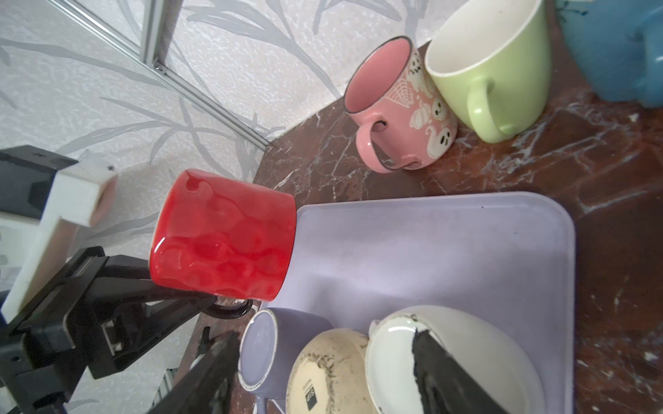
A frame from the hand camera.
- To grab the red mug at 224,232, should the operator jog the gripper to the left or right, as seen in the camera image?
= left
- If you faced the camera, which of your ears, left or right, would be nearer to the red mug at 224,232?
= right
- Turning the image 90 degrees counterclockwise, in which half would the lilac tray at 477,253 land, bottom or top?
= top
